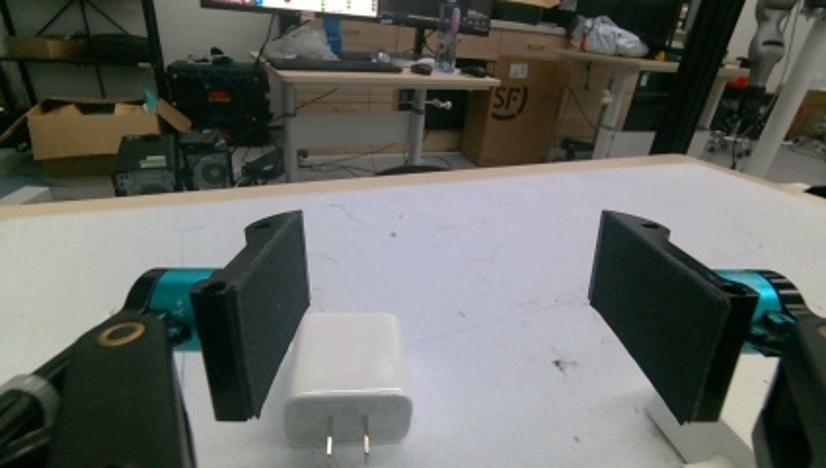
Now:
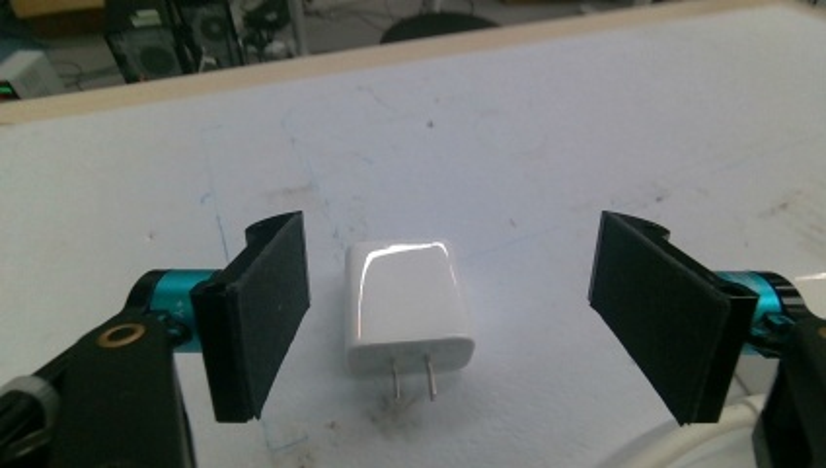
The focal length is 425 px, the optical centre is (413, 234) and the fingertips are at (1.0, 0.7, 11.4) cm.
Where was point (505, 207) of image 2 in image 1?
[456, 301]
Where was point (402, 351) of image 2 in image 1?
[340, 410]
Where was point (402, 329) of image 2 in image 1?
[341, 385]
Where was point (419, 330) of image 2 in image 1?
[359, 384]
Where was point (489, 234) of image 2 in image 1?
[439, 322]
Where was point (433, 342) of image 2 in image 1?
[371, 398]
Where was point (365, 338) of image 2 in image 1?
[304, 389]
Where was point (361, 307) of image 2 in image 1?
[306, 358]
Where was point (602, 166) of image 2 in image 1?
[547, 271]
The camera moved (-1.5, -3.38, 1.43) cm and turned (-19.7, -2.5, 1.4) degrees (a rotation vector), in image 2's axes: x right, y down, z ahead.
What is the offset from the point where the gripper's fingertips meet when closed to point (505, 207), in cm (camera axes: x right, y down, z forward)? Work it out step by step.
Same point in image 1: (456, 301)
Lens distortion: small
Without the rotation = (456, 301) rotated by (19.7, 2.5, -1.4) degrees = (475, 152)
Shift in y = 152 - 207 = -55 px
Pixels from centre = 152 - 234 = -82 px
Depth = (focal length * move down - pixels from centre * move ahead) / shift = (425 * (-3.38) - (-82) * 1.43) / (-55) = (-1436.5 - (-117.26)) / (-55) = -1319.24 / (-55) = 24.0 cm
Right of the camera = (x - centre x) * depth / focal length = (505 - 413) * 24.0 / 425 = 5.2 cm
Down from the camera = (y - centre y) * depth / focal length = (207 - 234) * 24.0 / 425 = -1.5 cm
From the fingertips = (right, down, depth) - fingertips = (5.2, -1.5, 24.0) - (1.0, 0.7, 11.4) = (4.2, -2.2, 12.6) cm
Would closing now pinch that exact spot? no
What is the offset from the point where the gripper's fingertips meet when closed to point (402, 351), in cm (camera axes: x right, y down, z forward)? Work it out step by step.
Same point in image 1: (340, 410)
Lens distortion: small
Without the rotation = (340, 410) rotated by (19.7, 2.5, -1.4) degrees = (366, 256)
Shift in y = 256 - 351 = -95 px
Pixels from centre = 256 - 234 = 22 px
Depth = (focal length * move down - pixels from centre * move ahead) / shift = (425 * (-3.38) - 22 * 1.43) / (-95) = (-1436.5 - 31.46) / (-95) = -1467.96 / (-95) = 15.5 cm
Right of the camera = (x - centre x) * depth / focal length = (402 - 413) * 15.5 / 425 = -0.4 cm
Down from the camera = (y - centre y) * depth / focal length = (351 - 234) * 15.5 / 425 = 4.3 cm
From the fingertips = (right, down, depth) - fingertips = (-0.4, 4.3, 15.5) - (1.0, 0.7, 11.4) = (-1.4, 3.6, 4.1) cm
Would closing now pinch that exact spot? no
